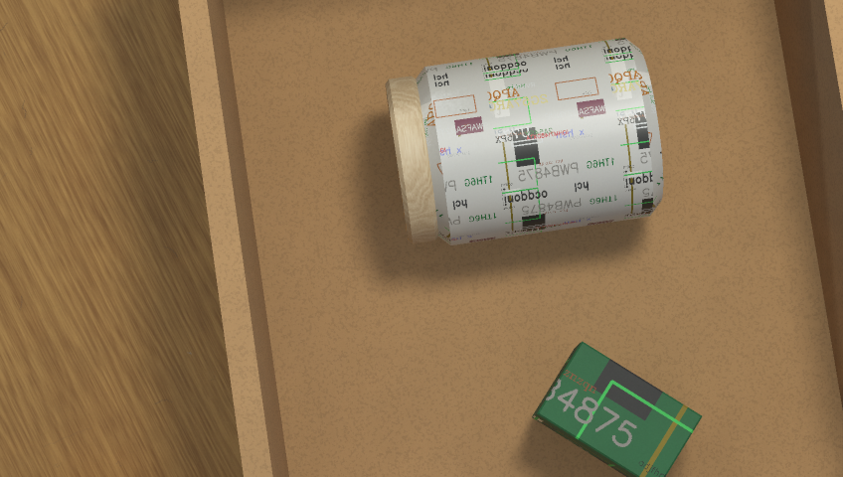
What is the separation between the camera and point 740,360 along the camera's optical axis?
3.588ft

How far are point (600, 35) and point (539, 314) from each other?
144mm

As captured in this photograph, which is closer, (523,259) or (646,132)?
(646,132)

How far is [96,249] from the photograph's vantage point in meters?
1.10

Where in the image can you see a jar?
(526, 142)

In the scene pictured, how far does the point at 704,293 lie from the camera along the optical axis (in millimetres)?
1097

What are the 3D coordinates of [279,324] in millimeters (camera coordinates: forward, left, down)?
(1096, 70, 43)

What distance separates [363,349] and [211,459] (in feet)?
0.30

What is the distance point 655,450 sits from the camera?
3.393 feet

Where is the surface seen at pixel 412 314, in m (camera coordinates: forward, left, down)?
(1.096, 0.005, 0.038)

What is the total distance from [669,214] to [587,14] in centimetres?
10.9

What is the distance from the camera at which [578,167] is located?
102.2 cm

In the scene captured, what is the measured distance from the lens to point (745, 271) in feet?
3.60

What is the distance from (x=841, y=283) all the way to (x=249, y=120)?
30.2cm

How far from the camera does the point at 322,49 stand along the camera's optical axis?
1111 millimetres

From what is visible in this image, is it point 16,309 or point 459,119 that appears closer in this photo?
point 459,119

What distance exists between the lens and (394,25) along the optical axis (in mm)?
1112
